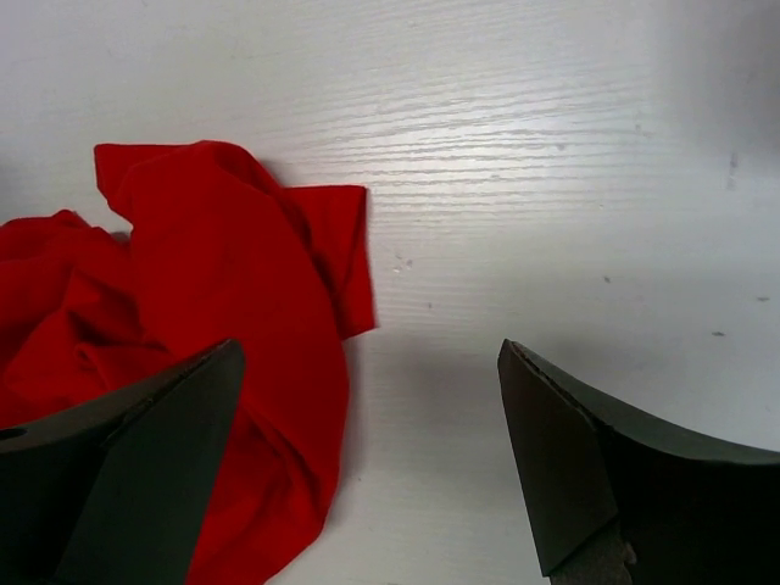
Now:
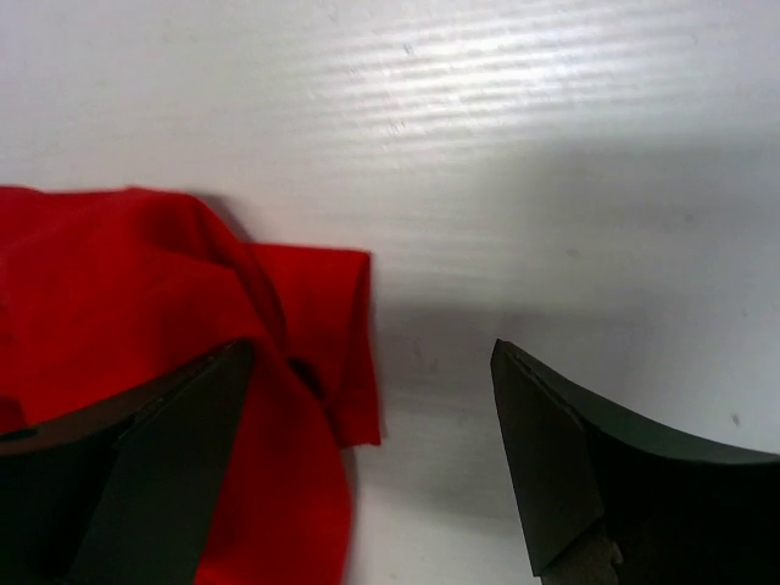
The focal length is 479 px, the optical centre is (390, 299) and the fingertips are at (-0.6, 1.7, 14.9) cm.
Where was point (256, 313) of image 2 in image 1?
[291, 227]
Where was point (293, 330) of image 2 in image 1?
[315, 242]
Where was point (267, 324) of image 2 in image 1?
[298, 236]
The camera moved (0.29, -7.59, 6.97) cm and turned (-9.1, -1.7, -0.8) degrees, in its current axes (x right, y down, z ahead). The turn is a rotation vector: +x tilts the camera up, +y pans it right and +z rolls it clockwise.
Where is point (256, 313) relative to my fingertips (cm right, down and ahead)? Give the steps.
Same point in image 1: (291, 227)
Lens distortion: small
With the camera's turn undone = (291, 227) rotated by (9.1, 1.7, 0.8) degrees = (304, 146)
Disparity in y = 146 - 313 = -167 px
Pixels from centre = 146 - 299 = -153 px
Depth = (focal length * move down - pixels from centre * move ahead) / disparity = (479 * (-7.59) - (-153) * 6.97) / (-167) = (-3635.61 - (-1066.41)) / (-167) = -2569.2 / (-167) = 15.4 cm
Right of the camera = (x - centre x) * depth / focal length = (256 - 390) * 15.4 / 479 = -4.3 cm
Down from the camera = (y - centre y) * depth / focal length = (313 - 299) * 15.4 / 479 = 0.5 cm
Offset = (right, down, depth) - fingertips = (-4.3, 0.5, 15.4) - (-0.6, 1.7, 14.9) = (-3.7, -1.2, 0.5) cm
Between the fingers? maybe
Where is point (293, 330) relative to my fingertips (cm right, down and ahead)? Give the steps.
Same point in image 1: (315, 242)
Lens distortion: small
With the camera's turn undone = (315, 242) rotated by (9.1, 1.7, 0.8) degrees = (329, 162)
Disparity in y = 162 - 330 = -168 px
Pixels from centre = 162 - 299 = -137 px
Depth = (focal length * move down - pixels from centre * move ahead) / disparity = (479 * (-7.59) - (-137) * 6.97) / (-168) = (-3635.61 - (-954.89)) / (-168) = -2680.72 / (-168) = 16.0 cm
Right of the camera = (x - centre x) * depth / focal length = (293 - 390) * 16.0 / 479 = -3.2 cm
Down from the camera = (y - centre y) * depth / focal length = (330 - 299) * 16.0 / 479 = 1.0 cm
Offset = (right, down, depth) - fingertips = (-3.2, 1.0, 16.0) - (-0.6, 1.7, 14.9) = (-2.6, -0.7, 1.1) cm
Between the fingers? maybe
